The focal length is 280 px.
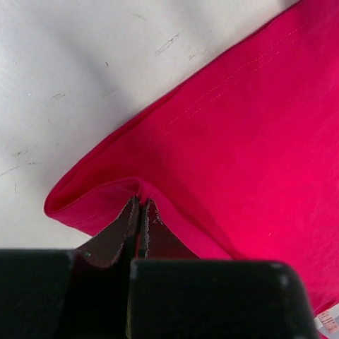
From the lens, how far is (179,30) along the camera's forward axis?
146 millimetres

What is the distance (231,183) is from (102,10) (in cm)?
16.1

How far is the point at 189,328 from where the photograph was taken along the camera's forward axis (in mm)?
29

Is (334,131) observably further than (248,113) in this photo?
Yes

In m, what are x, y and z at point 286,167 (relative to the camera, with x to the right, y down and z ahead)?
(0.104, -0.002, 0.252)

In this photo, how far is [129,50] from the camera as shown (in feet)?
0.466

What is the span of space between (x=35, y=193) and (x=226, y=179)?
5.72 inches

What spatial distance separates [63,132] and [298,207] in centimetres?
25.5

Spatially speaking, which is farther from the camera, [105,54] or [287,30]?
[287,30]

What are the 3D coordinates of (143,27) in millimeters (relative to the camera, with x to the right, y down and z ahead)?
(-13, -72, 138)

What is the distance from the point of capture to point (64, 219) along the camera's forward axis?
185 mm

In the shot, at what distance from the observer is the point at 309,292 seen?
18.88 inches

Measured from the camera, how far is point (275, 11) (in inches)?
6.35

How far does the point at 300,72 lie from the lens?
0.637 ft

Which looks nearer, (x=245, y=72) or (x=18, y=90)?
(x=18, y=90)

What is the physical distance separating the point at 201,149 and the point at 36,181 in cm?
11.2

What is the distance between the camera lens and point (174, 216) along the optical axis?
0.231 metres
